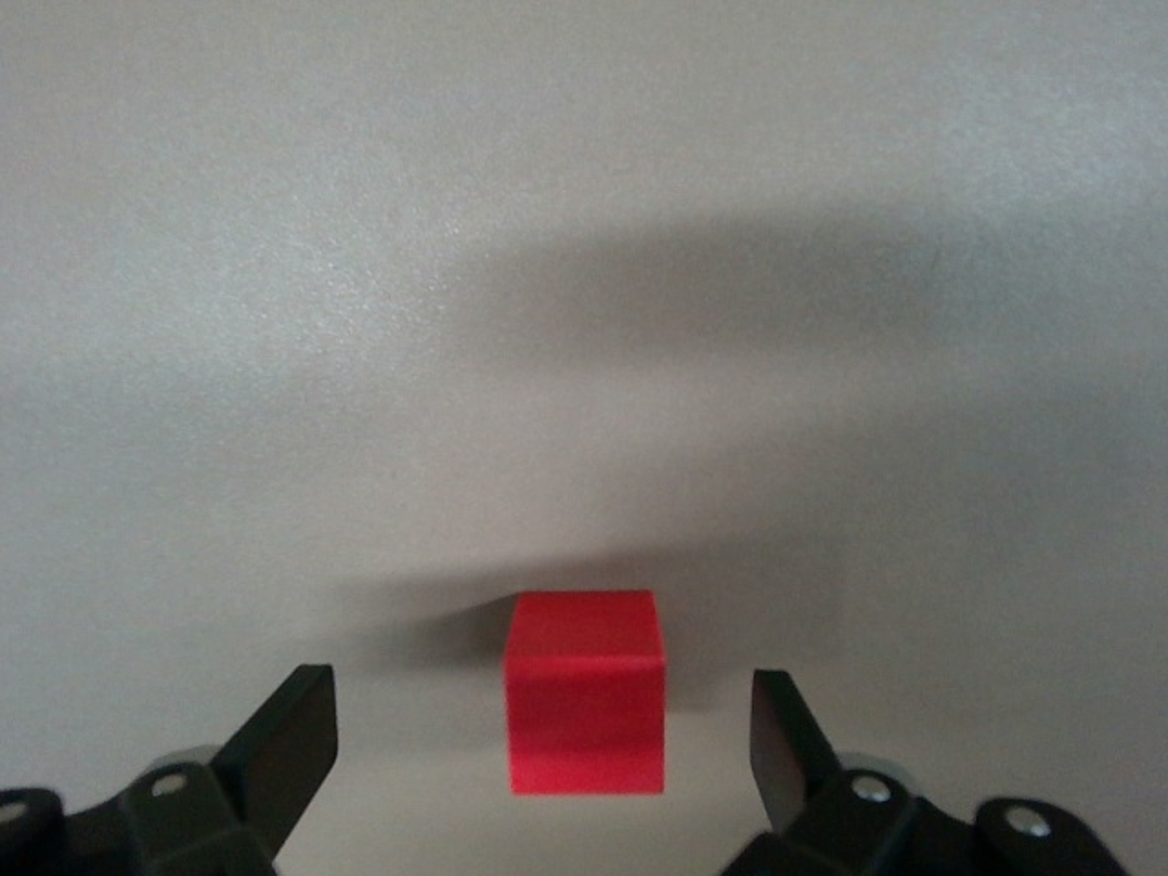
length (the red cube): 44 mm
the red cube breadth: 32 mm
the red cube depth estimate: 141 mm
